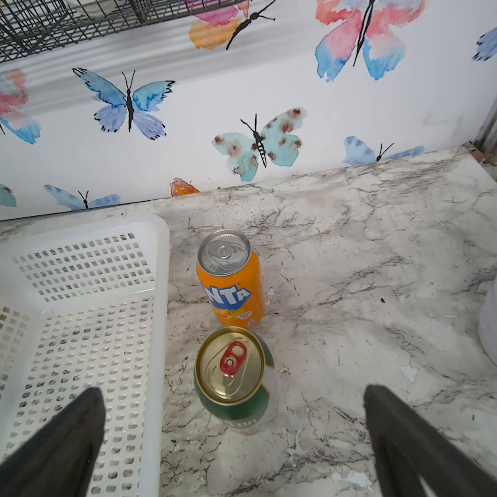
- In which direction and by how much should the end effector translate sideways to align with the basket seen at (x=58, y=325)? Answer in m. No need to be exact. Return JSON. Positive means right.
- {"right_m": -0.24}
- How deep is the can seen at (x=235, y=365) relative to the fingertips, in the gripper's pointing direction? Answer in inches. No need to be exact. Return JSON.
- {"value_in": 3}
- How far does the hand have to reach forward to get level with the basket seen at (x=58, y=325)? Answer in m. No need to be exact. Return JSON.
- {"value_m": 0.24}
